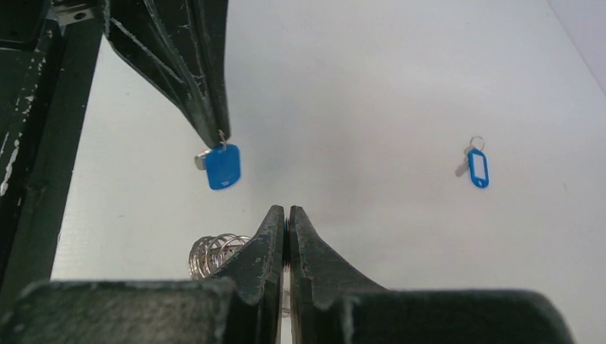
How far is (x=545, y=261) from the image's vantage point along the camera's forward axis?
1.237 feet

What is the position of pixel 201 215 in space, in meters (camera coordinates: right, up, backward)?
(-0.083, -0.035, -0.293)

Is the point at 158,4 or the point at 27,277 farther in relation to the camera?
the point at 27,277

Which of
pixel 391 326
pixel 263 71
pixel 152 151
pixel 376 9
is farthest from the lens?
pixel 376 9

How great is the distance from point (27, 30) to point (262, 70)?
21.8 centimetres

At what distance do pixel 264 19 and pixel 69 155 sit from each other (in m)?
0.26

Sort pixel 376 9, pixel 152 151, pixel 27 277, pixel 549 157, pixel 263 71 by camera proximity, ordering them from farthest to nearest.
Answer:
1. pixel 376 9
2. pixel 549 157
3. pixel 263 71
4. pixel 152 151
5. pixel 27 277

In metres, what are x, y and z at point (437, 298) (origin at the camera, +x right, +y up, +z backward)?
(0.012, -0.012, -0.033)

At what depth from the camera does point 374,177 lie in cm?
36.2

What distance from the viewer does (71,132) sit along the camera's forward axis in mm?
299

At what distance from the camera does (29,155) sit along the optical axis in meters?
0.28

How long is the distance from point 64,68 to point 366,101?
304 mm

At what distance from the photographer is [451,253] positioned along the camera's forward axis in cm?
34.8

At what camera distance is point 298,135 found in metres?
0.36

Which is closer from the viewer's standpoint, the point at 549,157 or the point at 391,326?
the point at 391,326

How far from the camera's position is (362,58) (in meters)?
0.44

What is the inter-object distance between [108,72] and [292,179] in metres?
0.20

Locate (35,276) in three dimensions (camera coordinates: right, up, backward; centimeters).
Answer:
(-18.6, -7.3, -24.4)

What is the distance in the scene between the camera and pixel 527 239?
0.38 meters

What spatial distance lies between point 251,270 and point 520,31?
663 millimetres

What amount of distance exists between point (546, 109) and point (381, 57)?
248 mm

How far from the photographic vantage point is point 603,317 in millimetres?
365

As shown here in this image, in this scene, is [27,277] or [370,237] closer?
[27,277]
